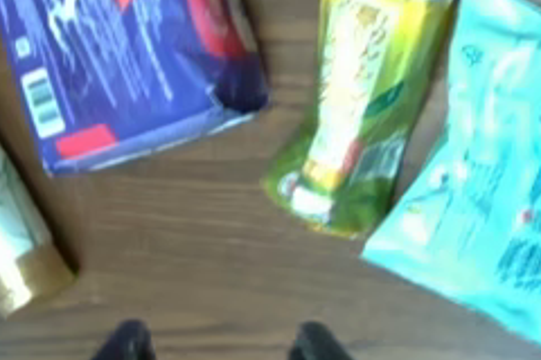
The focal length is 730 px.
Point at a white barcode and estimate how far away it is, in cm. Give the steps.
Pixel: (39, 97)
Endpoints: (31, 71), (52, 133)
Apparent span = √((52 - 31)² + (133 - 71)²) = 65 px
Real span ≈ 3.4 cm
Depth = focal length × real span / apparent span = 730 × 3.4 / 65 = 38.2 cm
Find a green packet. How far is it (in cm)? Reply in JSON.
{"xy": [476, 239], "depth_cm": 30.4}
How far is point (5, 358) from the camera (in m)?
0.498
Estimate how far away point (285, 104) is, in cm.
36.9
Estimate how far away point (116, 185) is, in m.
0.431
